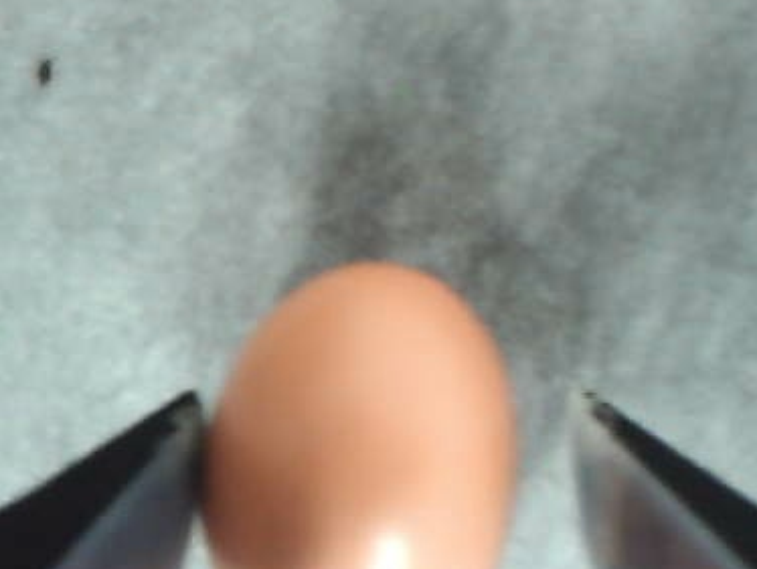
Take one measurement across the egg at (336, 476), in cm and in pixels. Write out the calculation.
True span ~ 4.0 cm
Edges: (204, 470), (513, 486)
Span in the image = sqrt((513 - 204)**2 + (486 - 470)**2) = 309 px
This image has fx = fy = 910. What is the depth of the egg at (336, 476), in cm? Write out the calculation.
Depth = focal length * true span / span in the image = 910 * 4.0 / 309 = 11.8 cm
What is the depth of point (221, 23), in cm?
14.3
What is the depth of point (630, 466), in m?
0.11
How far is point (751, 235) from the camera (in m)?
0.14
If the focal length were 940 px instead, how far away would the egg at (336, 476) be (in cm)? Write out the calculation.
Depth = focal length * true span / span in the image = 940 * 4.0 / 309 = 12.2 cm
